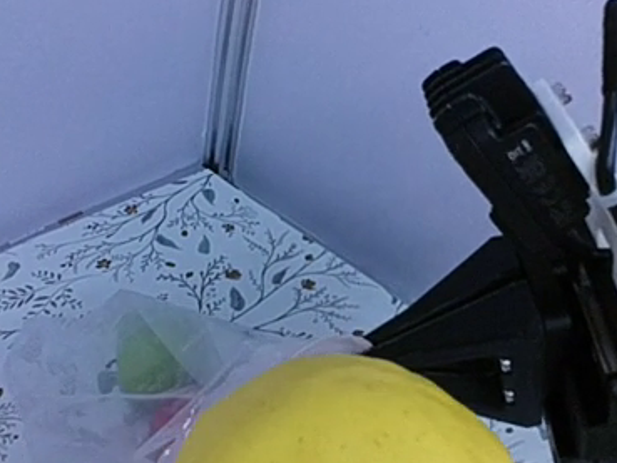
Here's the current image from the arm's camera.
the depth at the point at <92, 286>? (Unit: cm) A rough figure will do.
~50 centimeters

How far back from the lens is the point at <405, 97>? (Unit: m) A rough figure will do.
~0.55 meters

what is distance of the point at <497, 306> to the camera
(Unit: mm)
~184 millimeters

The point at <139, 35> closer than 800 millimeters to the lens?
yes

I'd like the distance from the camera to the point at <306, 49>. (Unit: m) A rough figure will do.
~0.60 meters

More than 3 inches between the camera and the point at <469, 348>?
yes

